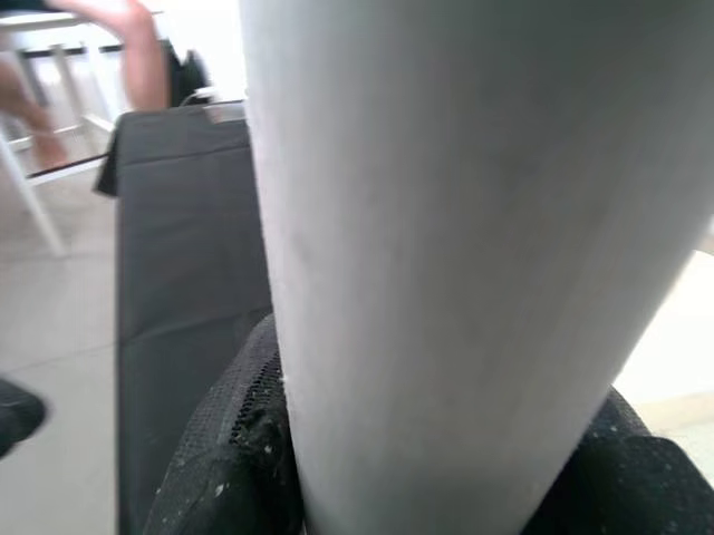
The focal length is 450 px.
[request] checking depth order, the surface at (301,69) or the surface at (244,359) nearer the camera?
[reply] the surface at (301,69)
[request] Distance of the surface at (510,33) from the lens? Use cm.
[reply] 3.6cm
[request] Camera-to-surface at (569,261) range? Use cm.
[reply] 4.5cm
